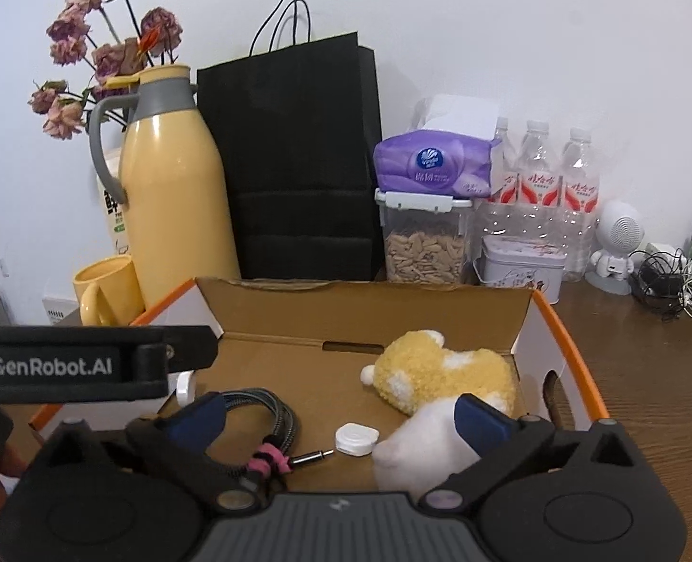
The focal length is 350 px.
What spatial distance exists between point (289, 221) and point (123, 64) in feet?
1.112

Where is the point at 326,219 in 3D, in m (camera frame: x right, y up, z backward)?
(-0.025, 0.081, -0.457)

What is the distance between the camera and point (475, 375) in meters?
0.202

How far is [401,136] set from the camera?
397 millimetres

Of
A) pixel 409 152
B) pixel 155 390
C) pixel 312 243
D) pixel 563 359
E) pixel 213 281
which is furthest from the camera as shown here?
pixel 312 243

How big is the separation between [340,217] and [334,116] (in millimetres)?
130

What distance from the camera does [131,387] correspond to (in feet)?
0.292

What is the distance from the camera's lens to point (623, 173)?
41.0cm

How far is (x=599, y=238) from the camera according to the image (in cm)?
43.0

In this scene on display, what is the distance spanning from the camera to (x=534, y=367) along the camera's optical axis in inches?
9.63

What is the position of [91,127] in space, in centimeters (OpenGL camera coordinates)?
(-27.0, 17.3, -28.2)

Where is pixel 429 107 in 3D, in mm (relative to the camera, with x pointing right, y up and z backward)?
(109, 230, -417)

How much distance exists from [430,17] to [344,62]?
0.185 meters

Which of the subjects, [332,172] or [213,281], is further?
[332,172]

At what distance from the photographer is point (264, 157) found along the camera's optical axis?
452mm

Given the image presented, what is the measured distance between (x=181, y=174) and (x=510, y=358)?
38.9 cm

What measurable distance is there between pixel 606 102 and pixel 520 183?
21.8 centimetres

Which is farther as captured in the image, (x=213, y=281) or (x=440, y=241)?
(x=440, y=241)

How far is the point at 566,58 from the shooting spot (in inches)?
14.59

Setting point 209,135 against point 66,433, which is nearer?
point 66,433

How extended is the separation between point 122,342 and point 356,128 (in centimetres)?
37.3

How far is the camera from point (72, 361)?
7.5 cm

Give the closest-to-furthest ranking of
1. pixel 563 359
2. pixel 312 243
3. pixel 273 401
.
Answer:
pixel 563 359
pixel 273 401
pixel 312 243
